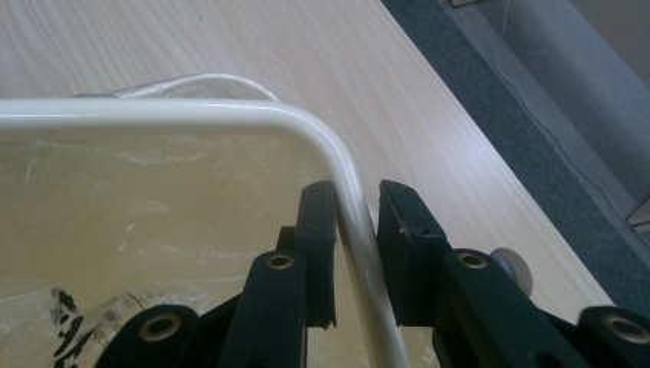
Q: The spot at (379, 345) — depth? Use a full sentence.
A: From the viewpoint of this photo, the spot at (379, 345) is 8.5 cm away.
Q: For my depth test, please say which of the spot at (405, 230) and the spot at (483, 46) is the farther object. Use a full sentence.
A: Checking the spot at (405, 230) against the spot at (483, 46), the farther from the camera turns out to be the spot at (483, 46).
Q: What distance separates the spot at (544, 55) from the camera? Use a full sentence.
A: The camera is separated from the spot at (544, 55) by 154.8 cm.
